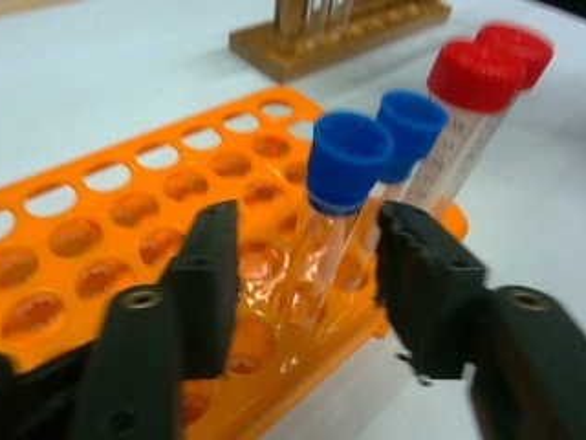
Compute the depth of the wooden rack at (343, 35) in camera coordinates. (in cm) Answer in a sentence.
The estimated depth of the wooden rack at (343, 35) from the camera is 34.3 cm.
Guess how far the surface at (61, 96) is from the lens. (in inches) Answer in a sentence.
The range from the camera to the surface at (61, 96) is 10.4 in.
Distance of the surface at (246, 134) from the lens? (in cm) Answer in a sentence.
Along the camera's viewing axis, the surface at (246, 134) is 18.5 cm out.
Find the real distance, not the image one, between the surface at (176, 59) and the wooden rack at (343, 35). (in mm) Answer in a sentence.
In the real scene, the surface at (176, 59) and the wooden rack at (343, 35) are separated by 143 mm, point to point.
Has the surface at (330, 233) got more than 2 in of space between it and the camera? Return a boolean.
true
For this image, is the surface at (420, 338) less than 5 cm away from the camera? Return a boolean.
false
